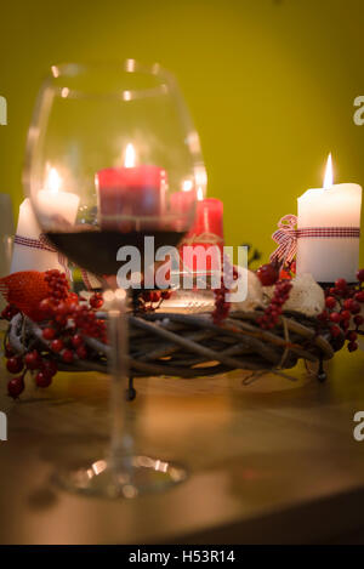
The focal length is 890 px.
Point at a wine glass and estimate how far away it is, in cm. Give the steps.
Location: (108, 209)
Endpoints: (108, 67), (126, 496)
Size in pixels = sqrt((126 - 108)^2 + (496 - 67)^2) = 429 px
Real size ≈ 22.8 cm
Depth = focal length * real size / size in pixels = 890 * 22.8 / 429 = 47.3 cm
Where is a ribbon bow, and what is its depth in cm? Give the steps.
Location: (285, 239)
Endpoints: (283, 262), (289, 214)
Size in pixels = sqrt((289 - 283)^2 + (262 - 214)^2) = 48 px
Real size ≈ 4.2 cm
Depth = focal length * real size / size in pixels = 890 * 4.2 / 48 = 77.9 cm
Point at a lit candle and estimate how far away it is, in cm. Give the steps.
Location: (33, 229)
Endpoints: (23, 269), (57, 172)
Size in pixels = sqrt((57 - 23)^2 + (269 - 172)^2) = 103 px
Real size ≈ 7.8 cm
Depth = focal length * real size / size in pixels = 890 * 7.8 / 103 = 67.4 cm
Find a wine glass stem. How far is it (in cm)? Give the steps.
Location: (120, 386)
Endpoints: (118, 289), (123, 471)
Size in pixels = sqrt((123 - 118)^2 + (471 - 289)^2) = 182 px
Real size ≈ 9.6 cm
Depth = focal length * real size / size in pixels = 890 * 9.6 / 182 = 46.9 cm
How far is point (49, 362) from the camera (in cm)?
58.9
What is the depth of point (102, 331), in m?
0.568
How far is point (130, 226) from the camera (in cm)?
47.1
